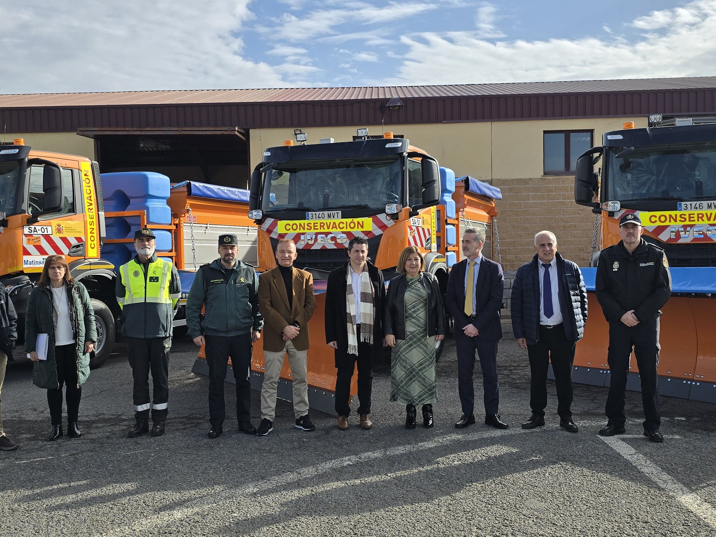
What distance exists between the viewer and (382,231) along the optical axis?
803 cm

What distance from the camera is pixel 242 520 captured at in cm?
390

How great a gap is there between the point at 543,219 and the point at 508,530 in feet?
49.2

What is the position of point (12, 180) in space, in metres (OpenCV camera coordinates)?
(-4.17, -1.06, 8.36)

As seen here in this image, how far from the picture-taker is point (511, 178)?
59.0 ft

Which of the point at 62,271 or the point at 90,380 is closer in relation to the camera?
the point at 62,271

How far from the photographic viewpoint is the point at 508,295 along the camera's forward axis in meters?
11.8

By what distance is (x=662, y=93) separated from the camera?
58.2ft

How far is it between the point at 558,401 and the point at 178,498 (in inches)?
133

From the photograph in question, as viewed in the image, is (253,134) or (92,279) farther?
(253,134)

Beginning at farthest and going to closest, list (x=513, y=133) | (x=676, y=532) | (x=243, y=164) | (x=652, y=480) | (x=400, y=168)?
(x=243, y=164), (x=513, y=133), (x=400, y=168), (x=652, y=480), (x=676, y=532)

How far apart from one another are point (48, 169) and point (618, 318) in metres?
6.77

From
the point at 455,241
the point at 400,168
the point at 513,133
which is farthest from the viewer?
the point at 513,133

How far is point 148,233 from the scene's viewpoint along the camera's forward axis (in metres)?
6.08

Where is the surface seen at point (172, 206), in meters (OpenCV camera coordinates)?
(-2.87, -0.97, 10.66)

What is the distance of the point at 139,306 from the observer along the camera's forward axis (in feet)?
19.5

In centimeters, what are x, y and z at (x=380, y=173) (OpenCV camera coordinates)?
(27, -114, 825)

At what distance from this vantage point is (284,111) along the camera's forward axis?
733 inches

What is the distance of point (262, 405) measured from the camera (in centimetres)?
586

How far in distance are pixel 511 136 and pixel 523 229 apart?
8.17 ft

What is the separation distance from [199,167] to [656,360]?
2138 centimetres

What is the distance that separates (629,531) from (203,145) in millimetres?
19078

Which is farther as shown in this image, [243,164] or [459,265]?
[243,164]
